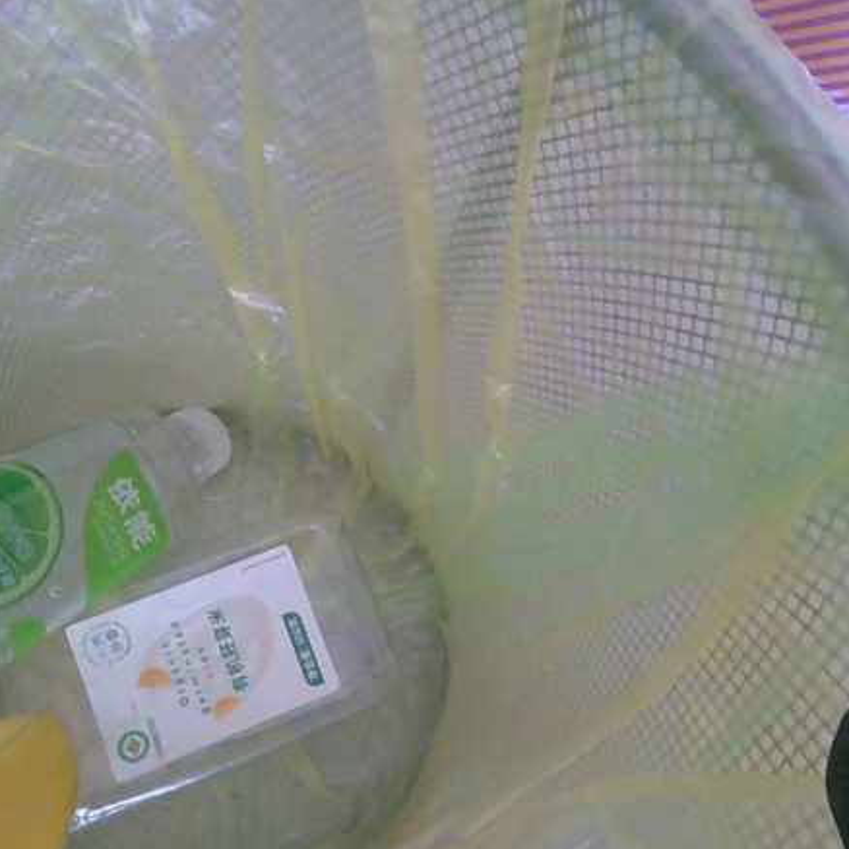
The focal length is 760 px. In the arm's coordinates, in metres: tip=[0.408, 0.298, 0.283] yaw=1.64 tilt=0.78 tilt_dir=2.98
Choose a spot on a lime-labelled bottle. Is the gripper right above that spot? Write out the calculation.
Lime-labelled bottle: at (6, 541)
Spot straight below the gripper: (330, 716)
Offset right in the picture ≈ -0.106 m
Offset up in the picture ≈ 0.053 m
Picture right, in the arm's axes = (cos(yaw), sin(yaw)) = (cos(1.64), sin(1.64)) = (-0.069, 0.998)
Picture up, in the arm's axes = (-sin(yaw), cos(yaw)) = (-0.998, -0.069)
Move = offset right × picture right + offset up × picture up = -0.106 × (-0.069, 0.998) + 0.053 × (-0.998, -0.069) = (-0.046, -0.109) m
Goal = tip + move = (0.408, 0.298) + (-0.046, -0.109) = (0.362, 0.189) m
Length of the move = √((-0.046)² + (-0.109)²) = 0.118 m
Lined up (within 0.02 m)? 0.118 ≥ 0.02, so no
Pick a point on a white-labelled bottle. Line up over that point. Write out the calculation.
White-labelled bottle: at (208, 658)
Spot straight below the gripper: (330, 716)
Offset right in the picture ≈ -0.048 m
Offset up in the picture ≈ 0.021 m
Picture right, in the arm's axes = (cos(yaw), sin(yaw)) = (cos(1.64), sin(1.64)) = (-0.069, 0.998)
Picture up, in the arm's axes = (-sin(yaw), cos(yaw)) = (-0.998, -0.069)
Move = offset right × picture right + offset up × picture up = -0.048 × (-0.069, 0.998) + 0.021 × (-0.998, -0.069) = (-0.018, -0.049) m
Goal = tip + move = (0.408, 0.298) + (-0.018, -0.049) = (0.390, 0.249) m
Length of the move = √((-0.018)² + (-0.049)²) = 0.052 m
Already lined up (within 0.02 m)? 0.052 ≥ 0.02, so no
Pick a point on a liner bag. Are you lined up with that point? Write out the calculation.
Liner bag: at (413, 229)
Spot straight below the gripper: (330, 716)
Offset right in the picture ≈ 0.006 m
Offset up in the picture ≈ 0.115 m
Picture right, in the arm's axes = (cos(yaw), sin(yaw)) = (cos(1.64), sin(1.64)) = (-0.069, 0.998)
Picture up, in the arm's axes = (-sin(yaw), cos(yaw)) = (-0.998, -0.069)
Move = offset right × picture right + offset up × picture up = 0.006 × (-0.069, 0.998) + 0.115 × (-0.998, -0.069) = (-0.115, -0.002) m
Goal = tip + move = (0.408, 0.298) + (-0.115, -0.002) = (0.293, 0.296) m
Length of the move = √((-0.115)² + (-0.002)²) = 0.115 m
Lined up (within 0.02 m)? 0.115 ≥ 0.02, so no
